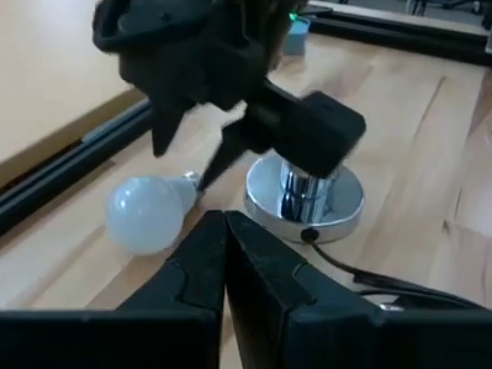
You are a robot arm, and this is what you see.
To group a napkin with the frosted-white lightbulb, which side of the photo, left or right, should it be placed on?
Left.
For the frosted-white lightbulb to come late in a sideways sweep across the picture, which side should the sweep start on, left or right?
Right.
